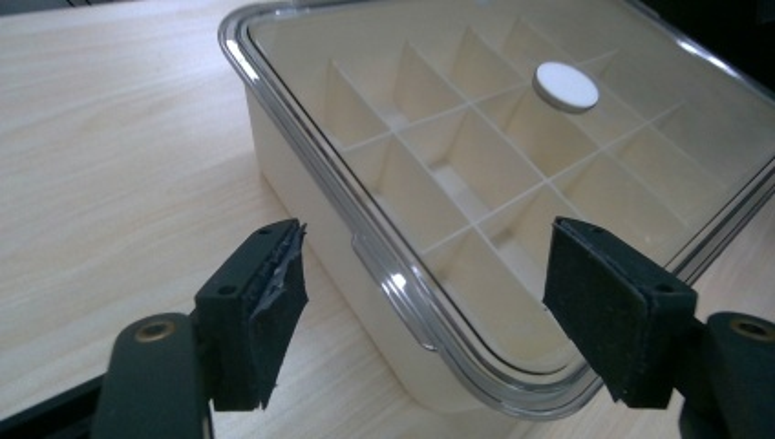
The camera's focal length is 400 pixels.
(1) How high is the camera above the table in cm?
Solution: ~18.9 centimeters
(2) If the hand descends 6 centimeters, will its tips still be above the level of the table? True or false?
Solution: true
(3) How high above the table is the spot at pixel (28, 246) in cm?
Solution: ~0.0 centimeters
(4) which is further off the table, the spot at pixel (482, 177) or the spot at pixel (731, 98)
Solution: the spot at pixel (731, 98)
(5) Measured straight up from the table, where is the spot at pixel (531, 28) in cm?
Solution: ~4.8 centimeters
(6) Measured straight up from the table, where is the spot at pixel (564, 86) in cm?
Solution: ~8.2 centimeters
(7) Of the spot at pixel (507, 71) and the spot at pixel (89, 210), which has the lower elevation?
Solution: the spot at pixel (89, 210)
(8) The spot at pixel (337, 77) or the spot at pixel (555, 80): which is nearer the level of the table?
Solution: the spot at pixel (337, 77)
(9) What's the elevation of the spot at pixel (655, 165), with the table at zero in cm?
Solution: ~3.6 centimeters
